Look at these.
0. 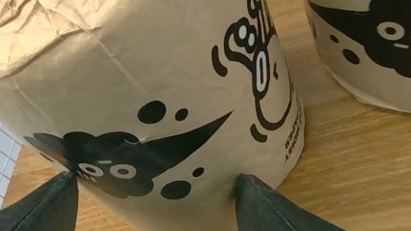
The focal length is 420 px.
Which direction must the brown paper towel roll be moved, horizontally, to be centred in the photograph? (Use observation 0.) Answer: right
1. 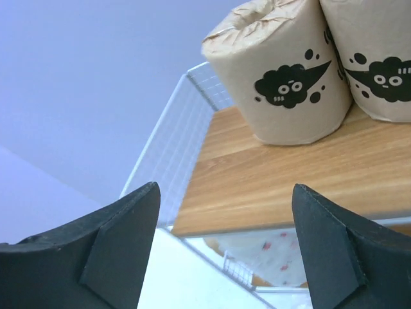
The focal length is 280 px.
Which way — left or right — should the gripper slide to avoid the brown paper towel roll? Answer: left
